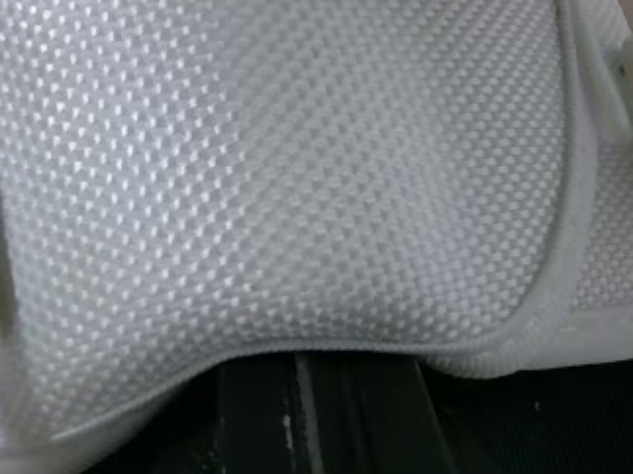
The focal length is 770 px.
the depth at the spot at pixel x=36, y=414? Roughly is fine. 7 cm
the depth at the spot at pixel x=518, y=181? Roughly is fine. 8 cm
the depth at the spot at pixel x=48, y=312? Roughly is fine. 7 cm
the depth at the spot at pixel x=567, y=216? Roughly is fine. 9 cm
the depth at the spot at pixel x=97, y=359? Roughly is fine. 7 cm
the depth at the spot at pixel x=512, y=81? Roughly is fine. 9 cm
